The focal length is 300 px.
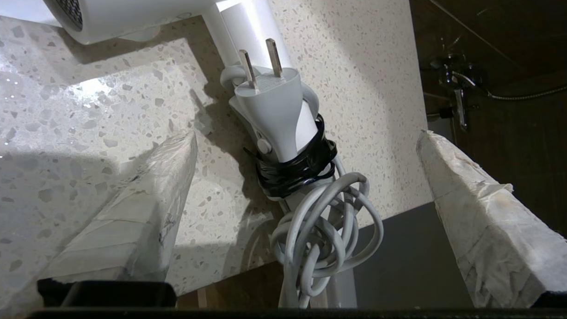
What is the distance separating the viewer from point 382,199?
0.264 meters

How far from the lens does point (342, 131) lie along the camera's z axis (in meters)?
0.237

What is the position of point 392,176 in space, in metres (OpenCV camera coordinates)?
(0.101, 0.016, 0.277)

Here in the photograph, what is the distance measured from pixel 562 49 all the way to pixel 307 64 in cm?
80.8

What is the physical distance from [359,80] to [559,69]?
3.224 feet

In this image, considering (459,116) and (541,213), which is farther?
(541,213)

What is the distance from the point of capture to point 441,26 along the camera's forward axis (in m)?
0.484

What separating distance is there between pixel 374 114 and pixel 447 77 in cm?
51.6

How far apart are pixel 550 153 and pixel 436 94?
0.509 meters

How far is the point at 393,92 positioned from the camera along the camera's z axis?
302 millimetres

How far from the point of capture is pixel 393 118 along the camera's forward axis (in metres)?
0.295

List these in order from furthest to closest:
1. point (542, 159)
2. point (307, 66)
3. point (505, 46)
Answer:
1. point (542, 159)
2. point (505, 46)
3. point (307, 66)

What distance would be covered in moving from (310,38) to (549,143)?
107.2 cm

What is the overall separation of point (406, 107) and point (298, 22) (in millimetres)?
161

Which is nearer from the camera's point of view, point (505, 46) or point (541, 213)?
point (505, 46)

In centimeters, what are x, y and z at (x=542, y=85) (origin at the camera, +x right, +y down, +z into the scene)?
(80.7, -23.0, 91.6)

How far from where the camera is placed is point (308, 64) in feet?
0.720

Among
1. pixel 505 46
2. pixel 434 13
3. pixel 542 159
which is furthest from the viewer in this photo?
pixel 542 159

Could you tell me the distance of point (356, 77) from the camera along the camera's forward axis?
0.855 ft

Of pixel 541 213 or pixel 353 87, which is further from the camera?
pixel 541 213

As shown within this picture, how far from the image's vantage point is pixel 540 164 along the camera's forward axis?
94.3 centimetres

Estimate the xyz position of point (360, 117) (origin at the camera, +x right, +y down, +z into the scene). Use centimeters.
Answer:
(6.6, -3.6, 25.7)

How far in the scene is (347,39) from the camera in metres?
0.258
